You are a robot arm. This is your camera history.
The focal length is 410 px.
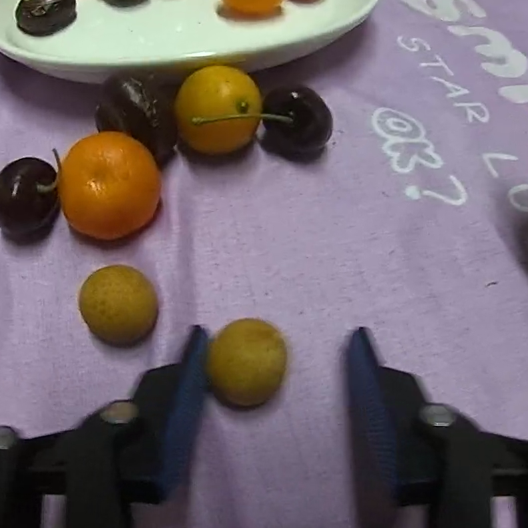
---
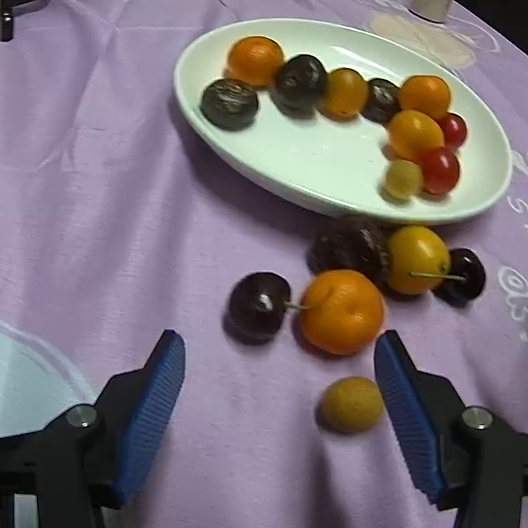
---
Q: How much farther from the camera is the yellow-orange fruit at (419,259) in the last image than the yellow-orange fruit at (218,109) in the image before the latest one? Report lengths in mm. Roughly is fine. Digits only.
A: 49
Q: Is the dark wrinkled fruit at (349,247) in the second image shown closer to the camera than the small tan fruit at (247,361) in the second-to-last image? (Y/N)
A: N
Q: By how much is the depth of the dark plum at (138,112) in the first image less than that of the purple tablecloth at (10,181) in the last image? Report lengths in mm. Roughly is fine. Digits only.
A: 76
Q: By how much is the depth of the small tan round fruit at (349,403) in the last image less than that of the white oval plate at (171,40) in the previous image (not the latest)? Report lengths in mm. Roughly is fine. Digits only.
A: 53
